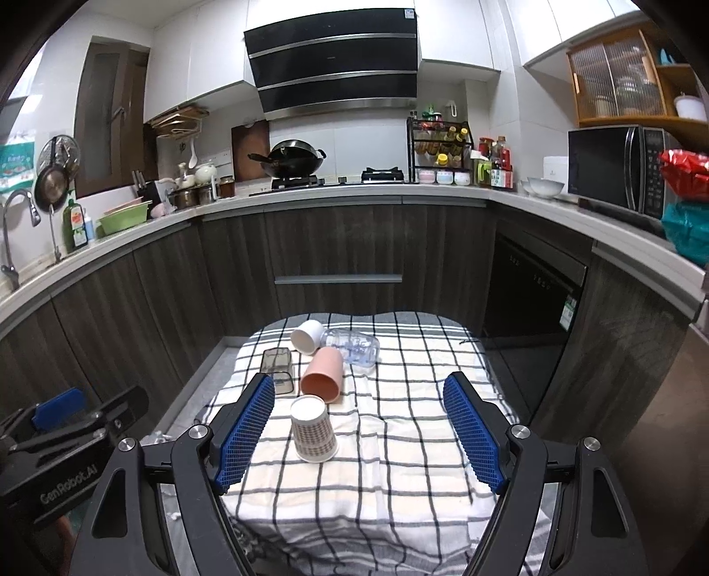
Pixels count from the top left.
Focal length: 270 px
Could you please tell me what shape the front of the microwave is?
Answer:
The front of the microwave is rectangular.
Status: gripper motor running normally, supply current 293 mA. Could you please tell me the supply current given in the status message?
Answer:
The supply current is 293 mA.
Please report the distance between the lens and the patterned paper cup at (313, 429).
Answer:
I'd say 0.350 m.
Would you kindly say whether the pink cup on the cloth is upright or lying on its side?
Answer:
The pink cup is lying on its side.
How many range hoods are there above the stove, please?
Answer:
There is one range hood above the stove.
